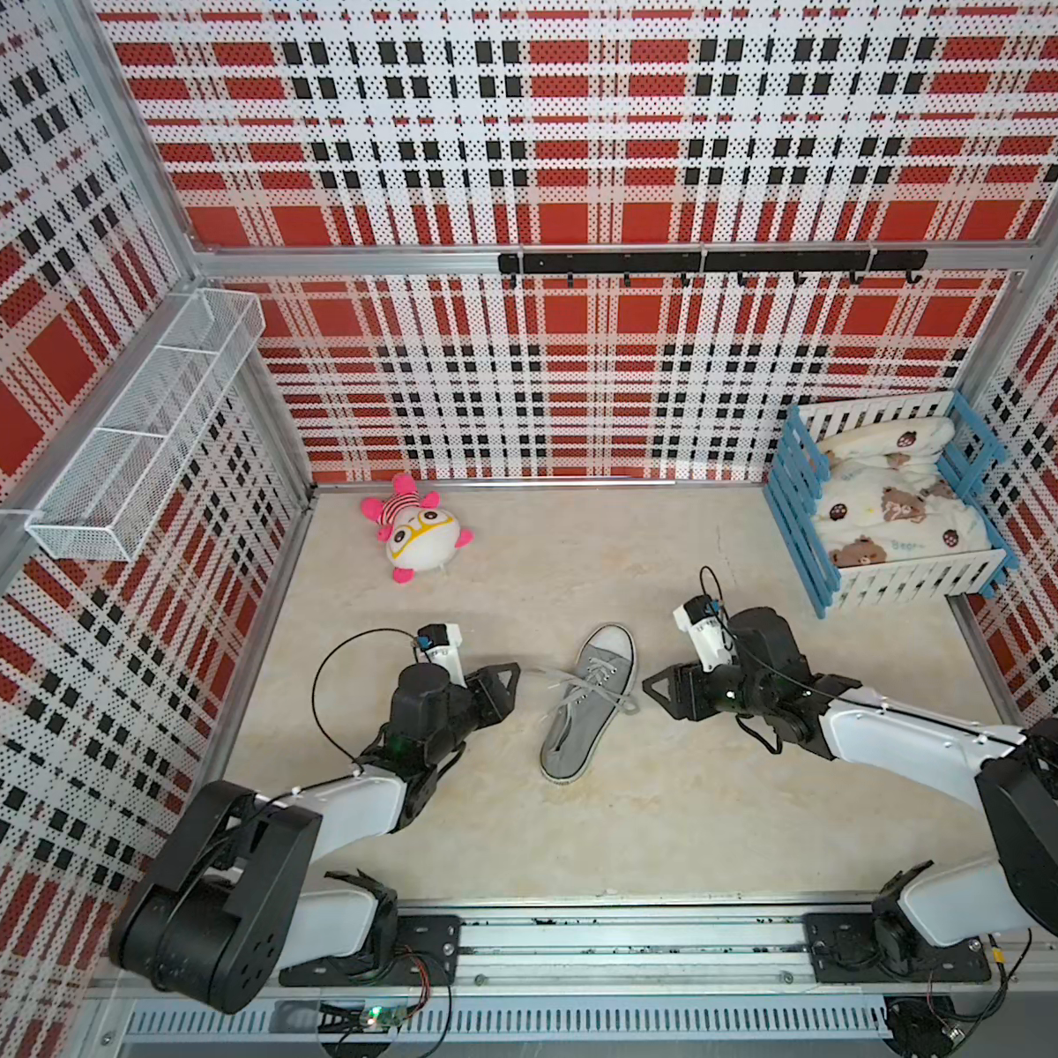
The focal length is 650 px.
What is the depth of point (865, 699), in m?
0.622
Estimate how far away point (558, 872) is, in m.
0.810
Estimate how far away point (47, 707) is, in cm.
68.1
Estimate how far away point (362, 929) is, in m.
0.628
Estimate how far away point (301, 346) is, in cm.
105.8
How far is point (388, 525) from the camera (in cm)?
111.4
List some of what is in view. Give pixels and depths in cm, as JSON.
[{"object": "grey shoelace", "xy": [597, 674], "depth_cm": 92.9}, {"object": "grey canvas sneaker", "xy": [607, 665], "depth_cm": 94.4}, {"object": "white wire mesh basket", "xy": [92, 512], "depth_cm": 68.9}, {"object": "blue white slatted crate", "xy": [861, 588], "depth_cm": 102.1}, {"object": "white printed cloth bundle", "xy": [883, 495], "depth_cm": 106.4}, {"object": "white pink plush toy", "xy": [417, 532], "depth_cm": 106.0}]
